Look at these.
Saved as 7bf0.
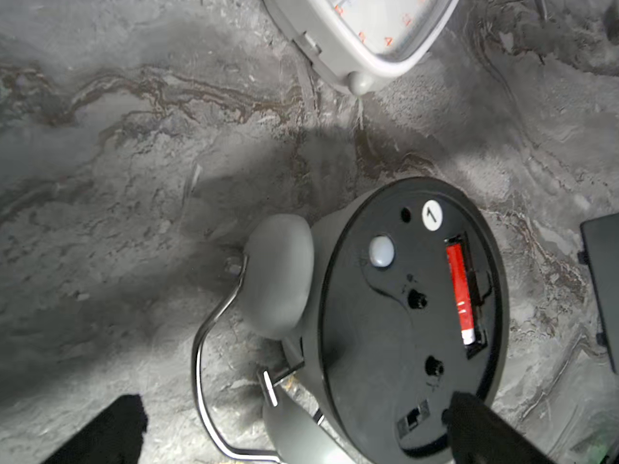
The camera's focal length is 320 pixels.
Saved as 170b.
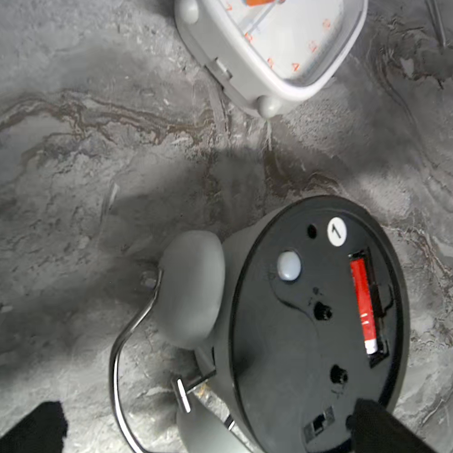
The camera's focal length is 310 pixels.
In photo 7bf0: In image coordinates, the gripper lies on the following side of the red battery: left.
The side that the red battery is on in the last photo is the right.
